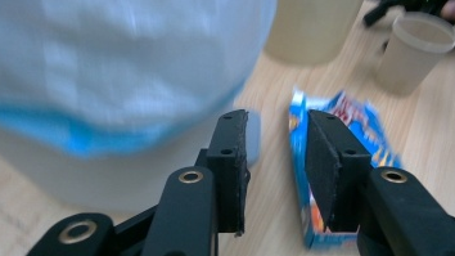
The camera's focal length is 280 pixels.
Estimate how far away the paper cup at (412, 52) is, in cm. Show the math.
Real size ≈ 6.4 cm
Edges: (392, 34), (431, 69)
Size in pixels = sqrt((431 - 392)^2 + (69 - 34)^2) = 52 px
Distance = focal length * real size / size in pixels = 280 * 6.4 / 52 = 34.5 cm
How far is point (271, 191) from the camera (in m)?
0.277
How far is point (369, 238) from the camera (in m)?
0.079
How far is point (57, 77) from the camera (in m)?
0.104
